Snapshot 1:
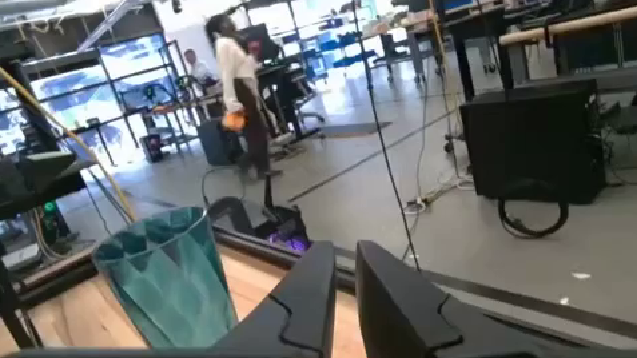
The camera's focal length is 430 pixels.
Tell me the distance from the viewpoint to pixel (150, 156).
5.2 metres

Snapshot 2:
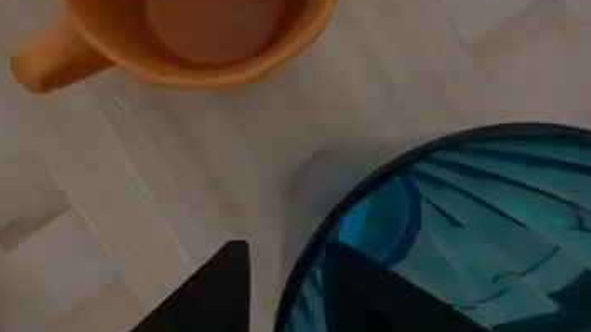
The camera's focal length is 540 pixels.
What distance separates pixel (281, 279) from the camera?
0.3 metres

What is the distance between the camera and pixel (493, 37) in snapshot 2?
0.3 metres

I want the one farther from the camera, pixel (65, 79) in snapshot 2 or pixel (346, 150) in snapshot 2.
pixel (346, 150) in snapshot 2

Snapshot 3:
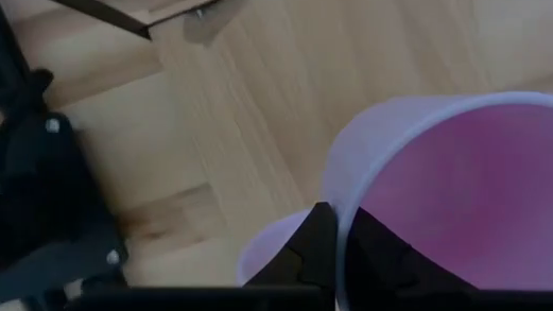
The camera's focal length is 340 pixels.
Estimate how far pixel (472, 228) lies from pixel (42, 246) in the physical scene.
0.3 metres

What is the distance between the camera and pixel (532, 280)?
0.1 metres

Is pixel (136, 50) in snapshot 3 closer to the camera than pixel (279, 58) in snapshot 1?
yes

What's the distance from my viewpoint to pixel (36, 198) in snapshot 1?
0.6 metres

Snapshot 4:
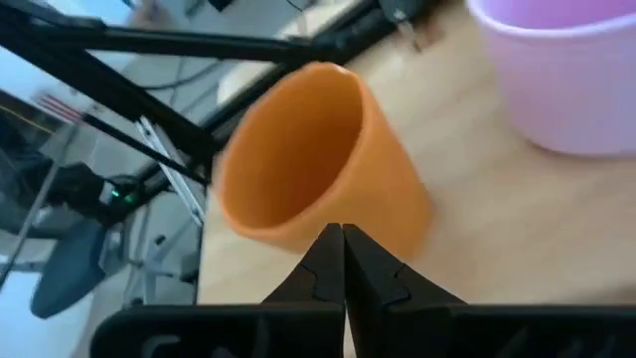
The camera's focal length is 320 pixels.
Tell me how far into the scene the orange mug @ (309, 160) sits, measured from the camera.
0.2 metres

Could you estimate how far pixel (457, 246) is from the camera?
0.2 metres

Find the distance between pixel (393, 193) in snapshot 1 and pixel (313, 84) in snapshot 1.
2.6 metres

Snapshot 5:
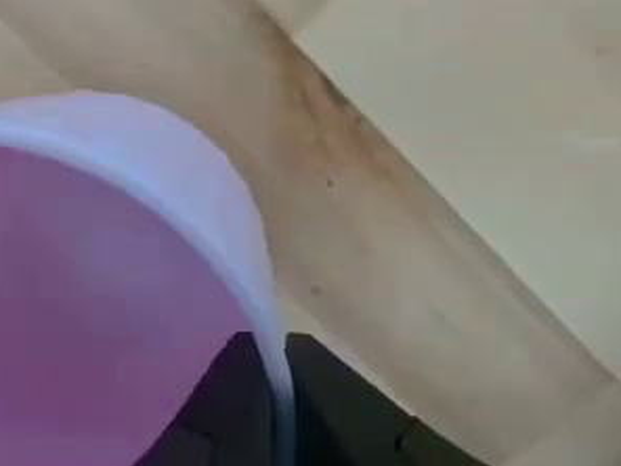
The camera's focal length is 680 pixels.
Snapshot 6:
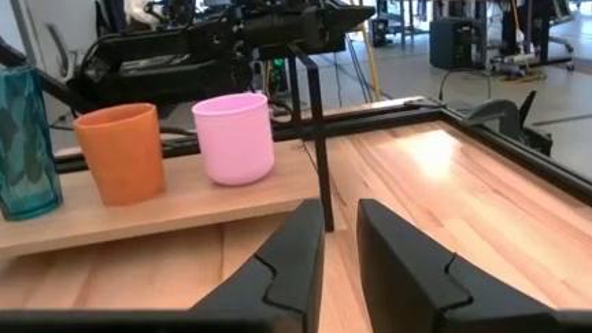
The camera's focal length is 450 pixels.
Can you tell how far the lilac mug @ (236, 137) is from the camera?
0.5 metres

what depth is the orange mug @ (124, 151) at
0.5 metres

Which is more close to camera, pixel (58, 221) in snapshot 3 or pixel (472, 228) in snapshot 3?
pixel (472, 228) in snapshot 3

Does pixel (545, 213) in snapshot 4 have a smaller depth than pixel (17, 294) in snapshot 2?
yes

